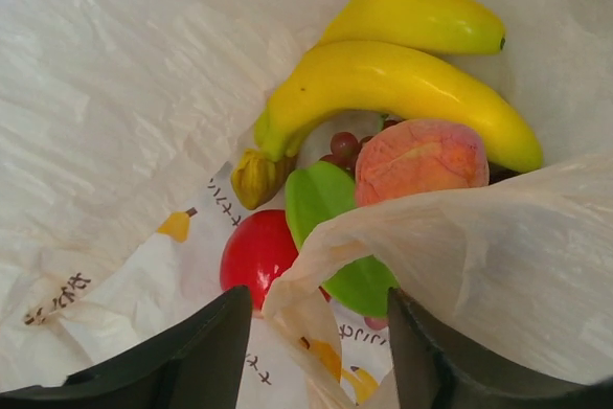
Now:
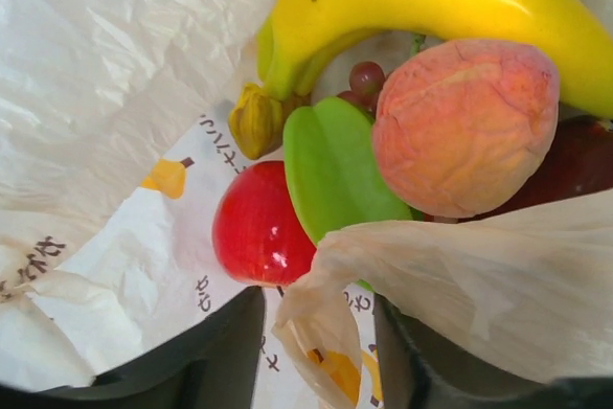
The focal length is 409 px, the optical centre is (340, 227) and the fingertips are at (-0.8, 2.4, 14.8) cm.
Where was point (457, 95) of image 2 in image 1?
[414, 167]
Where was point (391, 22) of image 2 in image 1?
[362, 105]
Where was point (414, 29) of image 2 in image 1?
[379, 110]
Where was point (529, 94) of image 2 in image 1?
[463, 163]
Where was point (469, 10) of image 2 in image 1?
[418, 99]
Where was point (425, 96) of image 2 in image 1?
[391, 168]
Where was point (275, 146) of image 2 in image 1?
[268, 199]
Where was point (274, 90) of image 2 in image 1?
[269, 154]
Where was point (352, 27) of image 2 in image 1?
[331, 108]
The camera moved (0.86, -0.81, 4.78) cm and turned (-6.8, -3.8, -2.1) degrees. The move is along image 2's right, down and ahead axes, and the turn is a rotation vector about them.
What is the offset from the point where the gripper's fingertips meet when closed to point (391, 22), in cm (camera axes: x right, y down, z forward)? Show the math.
In image 1: (362, 105)
Lens distortion: small, but the parallax is too slight for a reliable depth
Estimated depth ≈ 17.0 cm
Right of the camera = (x − centre x) × depth ÷ focal length = (391 − 340) × 17.0 ÷ 409 = 2.1 cm
Down from the camera = (y − centre y) × depth ÷ focal length = (22 − 227) × 17.0 ÷ 409 = -8.5 cm
Offset = (right, down, depth) − fingertips = (2.1, -8.5, 17.0) − (-0.8, 2.4, 14.8) = (2.9, -10.9, 2.2) cm
Would closing now pinch that exact spot? no
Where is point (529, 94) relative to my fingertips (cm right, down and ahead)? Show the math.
In image 1: (463, 163)
Lens distortion: small, but the parallax is too slight for a reliable depth
Estimated depth ≈ 12.8 cm
Right of the camera = (x − centre x) × depth ÷ focal length = (529 − 340) × 12.8 ÷ 409 = 5.9 cm
Down from the camera = (y − centre y) × depth ÷ focal length = (94 − 227) × 12.8 ÷ 409 = -4.2 cm
Offset = (right, down, depth) − fingertips = (5.9, -4.2, 12.8) − (-0.8, 2.4, 14.8) = (6.7, -6.6, -2.0) cm
Would closing now pinch that exact spot? no
